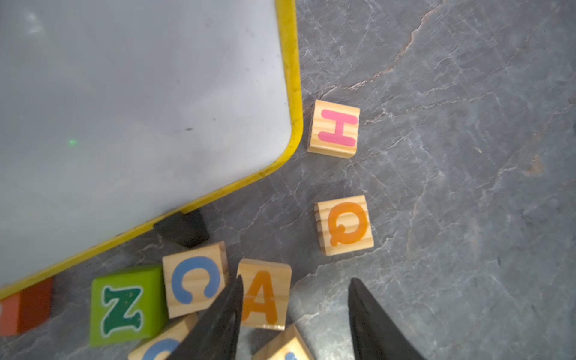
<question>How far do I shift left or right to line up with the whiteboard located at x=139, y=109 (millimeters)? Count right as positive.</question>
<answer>-48</answer>
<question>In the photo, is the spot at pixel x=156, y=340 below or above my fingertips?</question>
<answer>below</answer>
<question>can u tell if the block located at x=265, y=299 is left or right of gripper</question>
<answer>left</answer>
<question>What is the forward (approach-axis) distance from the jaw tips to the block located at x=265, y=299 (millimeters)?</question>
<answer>8</answer>
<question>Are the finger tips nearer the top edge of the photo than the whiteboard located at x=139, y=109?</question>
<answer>no</answer>
